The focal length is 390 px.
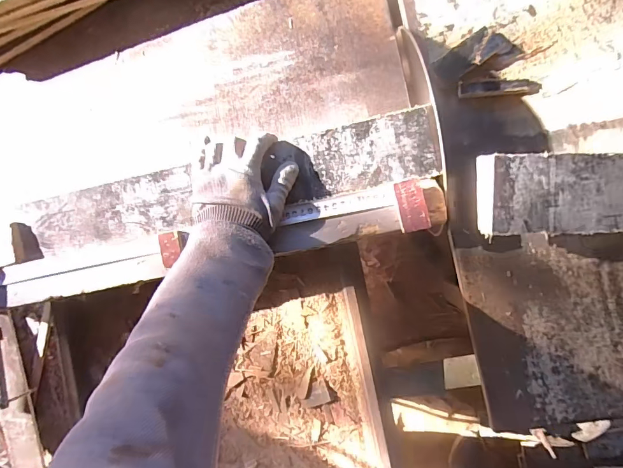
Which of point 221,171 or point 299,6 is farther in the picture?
point 299,6

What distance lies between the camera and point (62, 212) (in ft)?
1.757

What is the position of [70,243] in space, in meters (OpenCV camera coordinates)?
(-0.338, 0.014, 0.537)

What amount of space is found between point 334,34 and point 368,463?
1.998 ft

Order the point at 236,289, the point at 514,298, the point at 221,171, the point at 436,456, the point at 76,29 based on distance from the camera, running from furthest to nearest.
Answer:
1. the point at 436,456
2. the point at 76,29
3. the point at 514,298
4. the point at 221,171
5. the point at 236,289

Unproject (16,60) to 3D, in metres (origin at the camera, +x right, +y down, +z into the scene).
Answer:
(-0.462, -0.270, 0.598)

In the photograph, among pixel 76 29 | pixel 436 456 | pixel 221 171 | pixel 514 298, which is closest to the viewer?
pixel 221 171

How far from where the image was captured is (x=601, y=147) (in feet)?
1.676

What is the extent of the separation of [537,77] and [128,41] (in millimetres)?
571

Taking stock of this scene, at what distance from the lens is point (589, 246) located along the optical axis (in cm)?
50.3

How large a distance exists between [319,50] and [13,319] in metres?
1.314

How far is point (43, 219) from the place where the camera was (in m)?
0.542

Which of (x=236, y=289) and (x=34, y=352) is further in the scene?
(x=34, y=352)

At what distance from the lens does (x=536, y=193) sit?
0.425 meters

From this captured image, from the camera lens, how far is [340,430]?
1.906ft

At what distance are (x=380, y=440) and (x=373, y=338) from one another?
1.313ft

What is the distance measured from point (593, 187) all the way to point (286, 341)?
43.1cm

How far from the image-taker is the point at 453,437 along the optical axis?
1.193 metres

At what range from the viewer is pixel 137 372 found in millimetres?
271

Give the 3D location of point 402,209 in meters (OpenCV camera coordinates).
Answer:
(0.104, -0.028, 0.461)

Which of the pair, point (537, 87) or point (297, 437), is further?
point (297, 437)

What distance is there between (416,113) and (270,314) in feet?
1.154

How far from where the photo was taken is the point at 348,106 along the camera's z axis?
54.2cm
